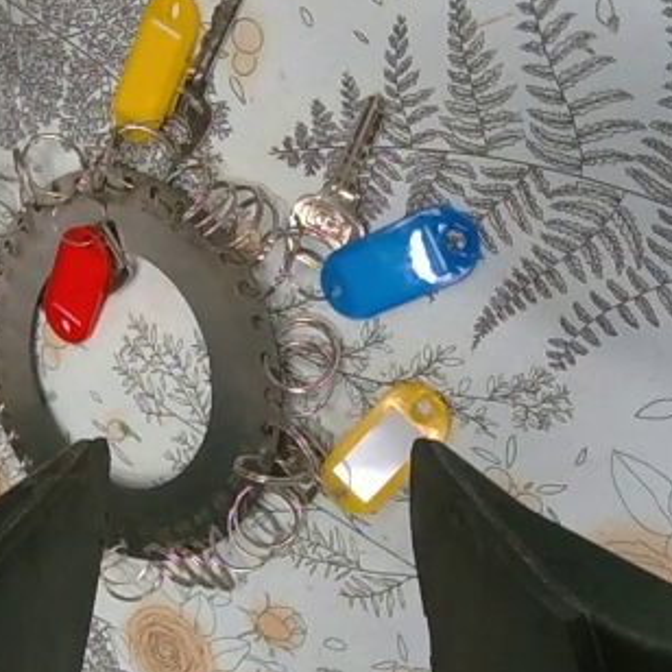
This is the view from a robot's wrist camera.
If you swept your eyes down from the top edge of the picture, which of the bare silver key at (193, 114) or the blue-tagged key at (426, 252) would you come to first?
the bare silver key

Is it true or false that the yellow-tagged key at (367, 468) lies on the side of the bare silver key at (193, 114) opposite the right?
false

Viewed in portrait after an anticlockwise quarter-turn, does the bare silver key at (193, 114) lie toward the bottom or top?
bottom

